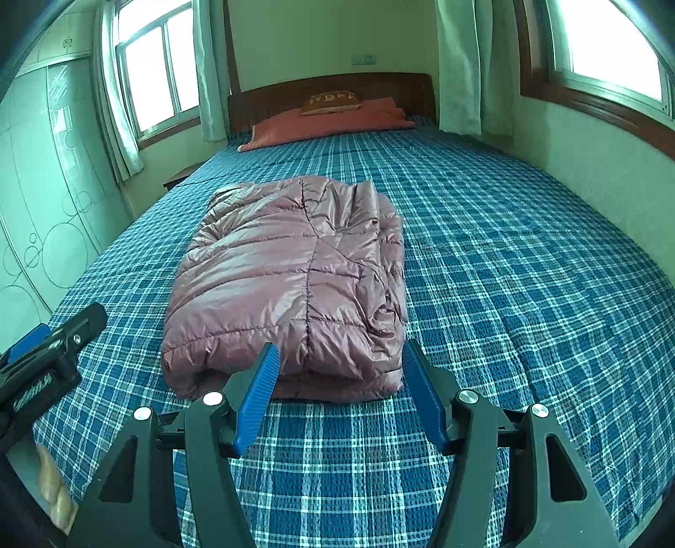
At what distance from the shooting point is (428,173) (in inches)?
25.01

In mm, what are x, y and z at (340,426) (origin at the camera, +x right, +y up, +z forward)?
(-2, -123, 202)

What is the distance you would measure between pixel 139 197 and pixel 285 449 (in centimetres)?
300.1

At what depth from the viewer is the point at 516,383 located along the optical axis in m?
0.207

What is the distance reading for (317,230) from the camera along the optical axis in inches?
11.65

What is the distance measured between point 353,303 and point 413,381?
0.115 metres

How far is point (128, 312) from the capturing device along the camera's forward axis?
324 millimetres

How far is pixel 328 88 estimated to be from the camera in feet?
5.015

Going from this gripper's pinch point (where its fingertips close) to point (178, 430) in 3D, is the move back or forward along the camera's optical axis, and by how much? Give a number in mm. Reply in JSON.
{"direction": "back", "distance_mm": 67}

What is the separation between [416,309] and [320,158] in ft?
2.462

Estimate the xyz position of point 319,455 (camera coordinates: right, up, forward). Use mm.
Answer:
(-19, -140, 182)

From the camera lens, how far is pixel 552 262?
1.068ft

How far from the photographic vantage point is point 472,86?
0.650m

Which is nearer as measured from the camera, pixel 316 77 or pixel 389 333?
pixel 389 333

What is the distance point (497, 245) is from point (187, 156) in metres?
2.477

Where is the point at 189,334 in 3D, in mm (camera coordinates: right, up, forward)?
(-121, -39, 178)

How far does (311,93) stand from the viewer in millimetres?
1551

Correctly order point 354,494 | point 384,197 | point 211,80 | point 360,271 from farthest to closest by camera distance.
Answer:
point 211,80 > point 384,197 > point 360,271 > point 354,494

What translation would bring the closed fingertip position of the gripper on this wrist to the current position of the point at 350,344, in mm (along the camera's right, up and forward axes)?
(5, -6, 56)

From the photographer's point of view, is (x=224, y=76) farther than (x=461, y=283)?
Yes

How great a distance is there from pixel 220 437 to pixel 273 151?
1286 mm

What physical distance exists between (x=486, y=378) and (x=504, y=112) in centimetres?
106.1

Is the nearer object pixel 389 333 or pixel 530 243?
pixel 389 333

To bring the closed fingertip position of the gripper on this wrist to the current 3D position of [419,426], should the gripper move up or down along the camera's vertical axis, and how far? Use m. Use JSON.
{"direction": "down", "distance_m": 0.085}

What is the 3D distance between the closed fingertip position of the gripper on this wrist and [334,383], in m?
0.083

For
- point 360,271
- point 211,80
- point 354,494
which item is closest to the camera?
point 354,494

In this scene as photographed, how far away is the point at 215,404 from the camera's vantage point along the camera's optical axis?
0.069 m
